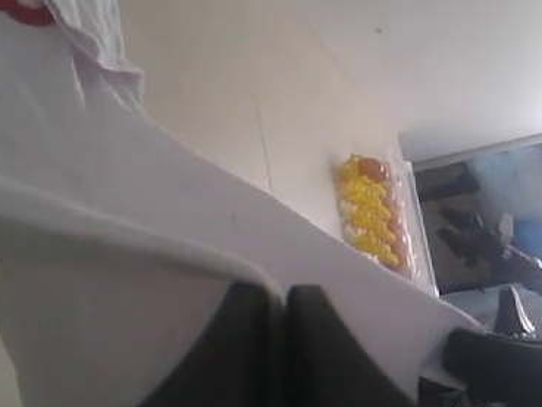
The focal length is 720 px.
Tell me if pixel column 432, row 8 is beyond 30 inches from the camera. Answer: yep
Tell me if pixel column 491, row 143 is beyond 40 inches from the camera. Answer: yep
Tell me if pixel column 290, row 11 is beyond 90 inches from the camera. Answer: nope
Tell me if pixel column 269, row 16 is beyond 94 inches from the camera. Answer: nope
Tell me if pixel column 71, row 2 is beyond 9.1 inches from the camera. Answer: yep
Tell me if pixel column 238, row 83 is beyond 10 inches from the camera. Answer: yep
